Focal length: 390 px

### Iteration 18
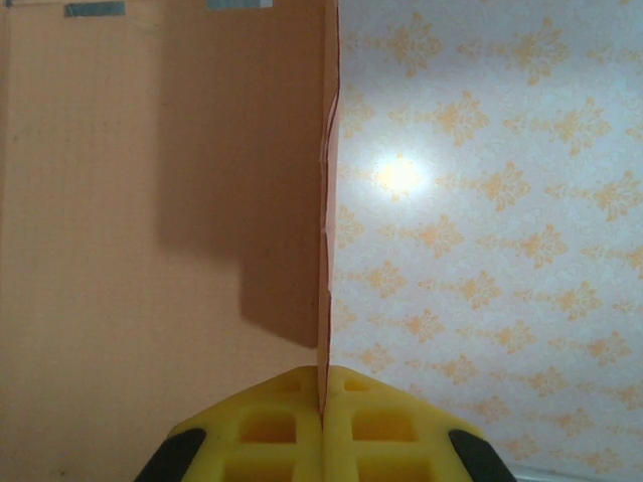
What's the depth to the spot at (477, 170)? 17.4 in
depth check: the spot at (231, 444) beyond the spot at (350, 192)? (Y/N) N
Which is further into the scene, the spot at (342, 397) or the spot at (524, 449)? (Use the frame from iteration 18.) The spot at (524, 449)
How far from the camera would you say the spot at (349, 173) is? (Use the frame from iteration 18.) 18.5 in

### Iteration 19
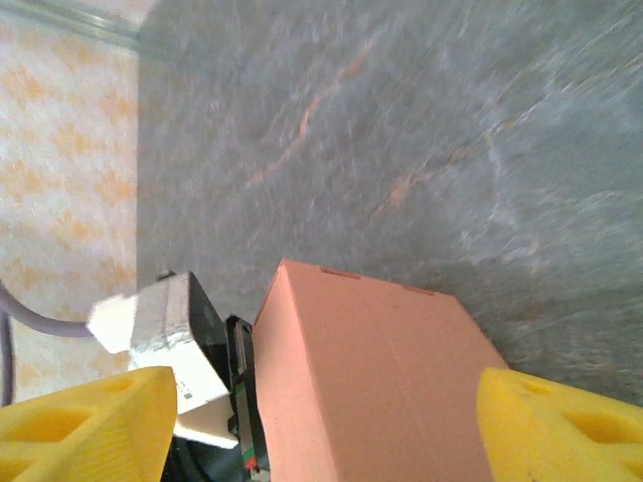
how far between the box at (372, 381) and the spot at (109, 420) 3.2 in
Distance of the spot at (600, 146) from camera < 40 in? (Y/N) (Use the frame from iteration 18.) Y
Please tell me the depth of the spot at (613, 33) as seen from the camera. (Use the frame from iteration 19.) 6.2 in
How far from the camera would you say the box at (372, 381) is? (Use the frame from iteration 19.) 5.0 in
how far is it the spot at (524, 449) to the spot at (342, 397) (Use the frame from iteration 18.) 27.7 in
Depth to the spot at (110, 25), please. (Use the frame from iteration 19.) 25.2 in
